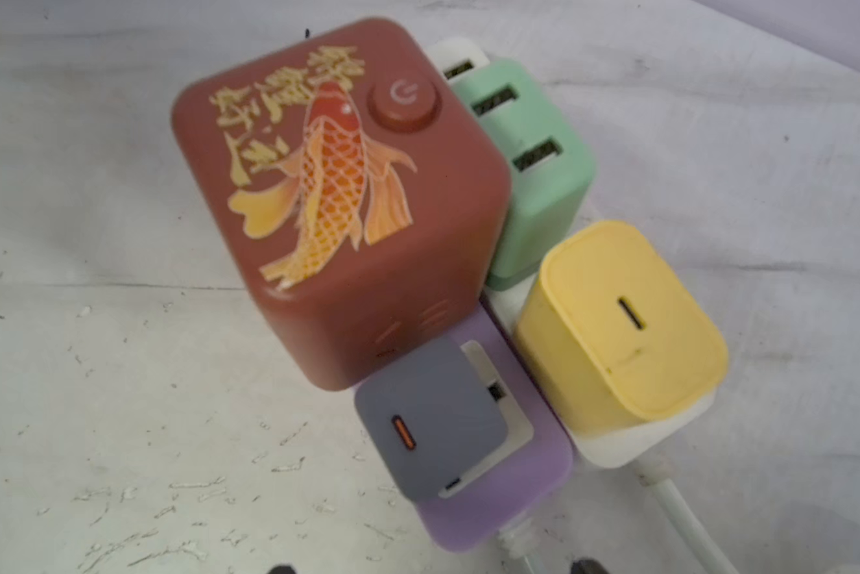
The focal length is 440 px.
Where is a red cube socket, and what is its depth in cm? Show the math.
Location: (353, 177)
Opposite edges: (233, 257), (472, 117)
Apparent size = sqrt((472 - 233)^2 + (257 - 117)^2) = 277 px
True size: about 5.6 cm
Distance = focal length * true size / apparent size = 440 * 5.6 / 277 = 8.9 cm
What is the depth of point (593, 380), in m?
0.099
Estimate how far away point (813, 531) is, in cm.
15.2
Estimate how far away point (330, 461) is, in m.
0.159
